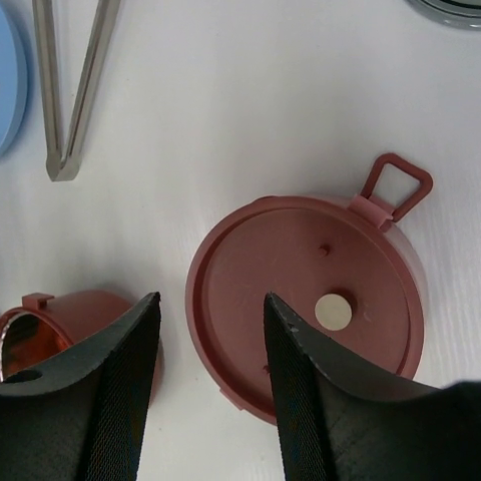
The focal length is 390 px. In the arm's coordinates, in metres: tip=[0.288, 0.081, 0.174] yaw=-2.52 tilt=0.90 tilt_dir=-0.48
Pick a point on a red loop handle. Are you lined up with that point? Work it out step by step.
Red loop handle: pixel (394, 159)
Spot straight below the gripper: (295, 263)
Error right in the picture ≈ 0.047 m
Error up in the picture ≈ 0.066 m
Picture right, in the arm's axes = (cos(yaw), sin(yaw)) = (cos(-2.52), sin(-2.52)) = (-0.813, -0.582)
Picture up, in the arm's axes = (-sin(yaw), cos(yaw)) = (0.582, -0.813)
Move = error right × picture right + error up × picture up = 0.047 × (-0.813, -0.582) + 0.066 × (0.582, -0.813) = (0.000, -0.081) m
Target = tip + move = (0.288, 0.081) + (0.000, -0.081) = (0.288, 0.000) m
Distance to move = √(0.000² + (-0.081)²) = 0.081 m
Lined up (within 0.02 m)? 0.081 ≥ 0.02, so no
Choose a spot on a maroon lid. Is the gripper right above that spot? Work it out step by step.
Maroon lid: pixel (314, 251)
Spot straight below the gripper: (295, 263)
Error right in the picture ≈ 0.012 m
Error up in the picture ≈ 0.008 m
Picture right, in the arm's axes = (cos(yaw), sin(yaw)) = (cos(-2.52), sin(-2.52)) = (-0.813, -0.582)
Picture up, in the arm's axes = (-sin(yaw), cos(yaw)) = (0.582, -0.813)
Move = error right × picture right + error up × picture up = 0.012 × (-0.813, -0.582) + 0.008 × (0.582, -0.813) = (-0.005, -0.013) m
Target = tip + move = (0.288, 0.081) + (-0.005, -0.013) = (0.283, 0.068) m
Distance to move = √((-0.005)² + (-0.013)²) = 0.014 m
Lined up (within 0.02 m)? 0.014 < 0.02, so yes
